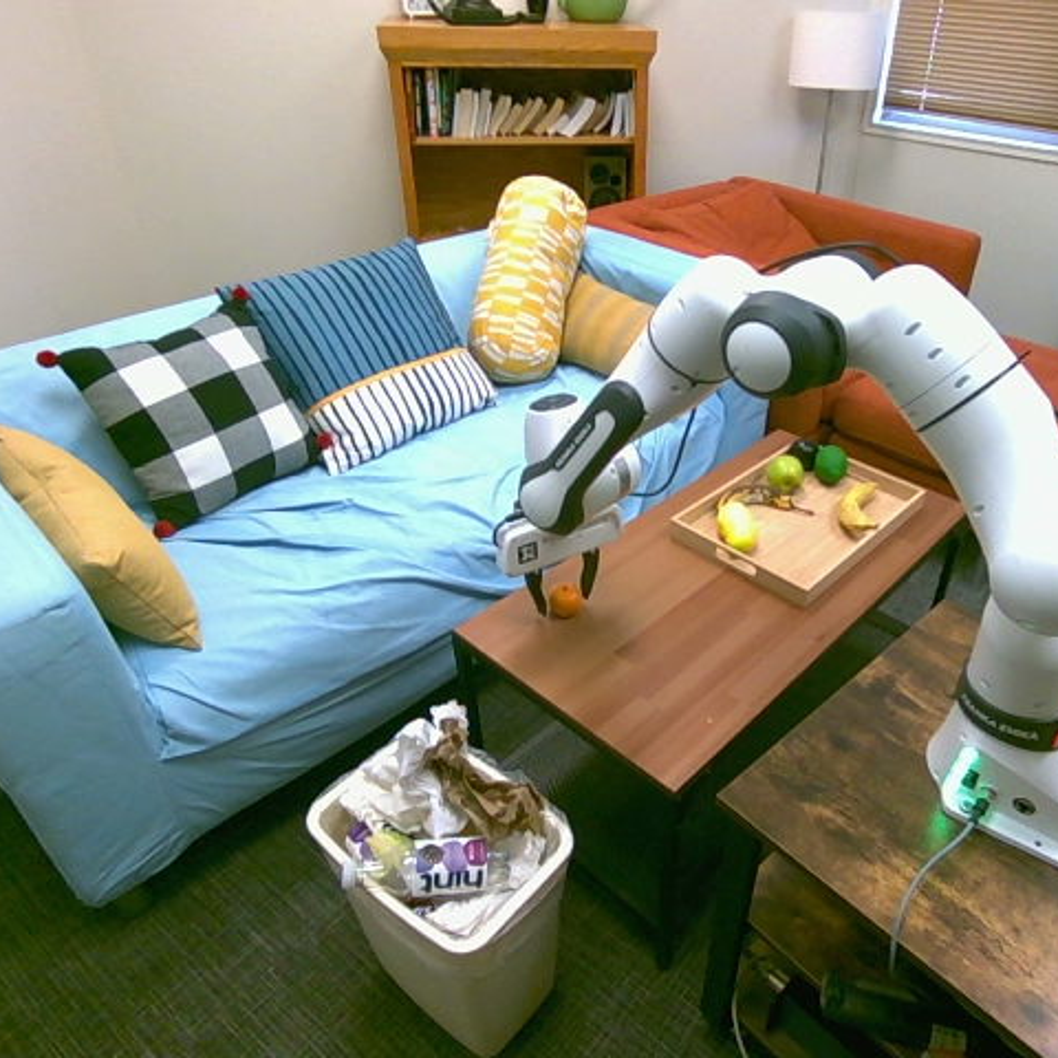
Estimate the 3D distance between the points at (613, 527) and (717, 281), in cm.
51.2
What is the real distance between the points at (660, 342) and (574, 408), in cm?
23.8
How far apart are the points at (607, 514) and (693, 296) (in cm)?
46.1
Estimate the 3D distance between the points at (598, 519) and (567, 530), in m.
0.21
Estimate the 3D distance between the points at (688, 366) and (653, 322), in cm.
6.7
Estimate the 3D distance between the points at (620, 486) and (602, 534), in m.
0.19
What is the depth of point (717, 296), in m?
0.91
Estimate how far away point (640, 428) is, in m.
1.01
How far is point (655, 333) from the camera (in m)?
0.98
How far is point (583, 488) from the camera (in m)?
1.07
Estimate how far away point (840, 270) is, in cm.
86.4
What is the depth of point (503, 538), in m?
1.25
